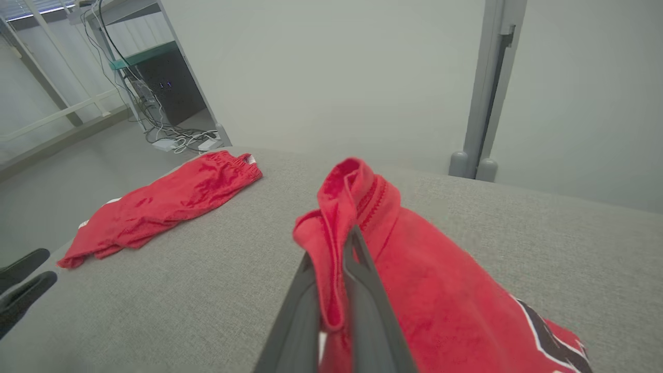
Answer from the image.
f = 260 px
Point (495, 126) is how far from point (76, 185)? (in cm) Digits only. 202.9
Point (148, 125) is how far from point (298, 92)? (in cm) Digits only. 161.3
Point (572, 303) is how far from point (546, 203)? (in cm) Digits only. 14.1
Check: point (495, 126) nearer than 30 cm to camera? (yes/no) No
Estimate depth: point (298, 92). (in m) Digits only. 0.764
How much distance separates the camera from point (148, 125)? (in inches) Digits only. 70.8
